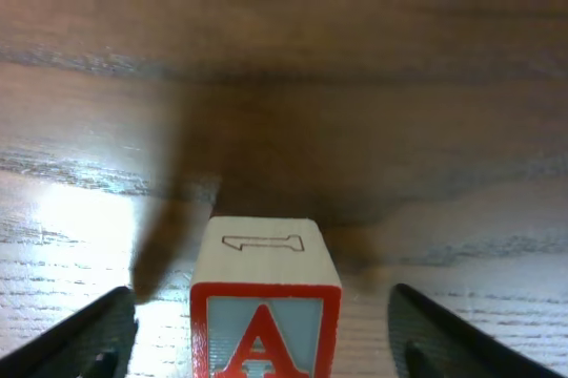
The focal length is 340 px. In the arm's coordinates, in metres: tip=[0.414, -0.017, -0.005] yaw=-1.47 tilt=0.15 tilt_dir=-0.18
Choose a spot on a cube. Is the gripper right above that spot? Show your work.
Cube: at (266, 314)
Spot straight below the gripper: (254, 297)
Error right in the image ≈ 0.001 m
Error up in the image ≈ 0.018 m (measured in the arm's xy plane; from this camera angle, the point appears below the landing spot)
Image right, in the arm's axes = (cos(yaw), sin(yaw)) = (cos(-1.47), sin(-1.47)) = (0.101, -0.995)
Image up, in the arm's axes = (-sin(yaw), cos(yaw)) = (0.995, 0.101)
Move = error right * image right + error up * image up = 0.001 * (0.101, -0.995) + 0.018 * (0.995, 0.101) = (0.018, 0.001) m
Goal = tip + move = (0.414, -0.017) + (0.018, 0.001) = (0.432, -0.016) m
Length of the move = sqrt(0.018^2 + 0.001^2) = 0.018 m
Lined up (within 0.02 m)? 0.018 < 0.02, so yes
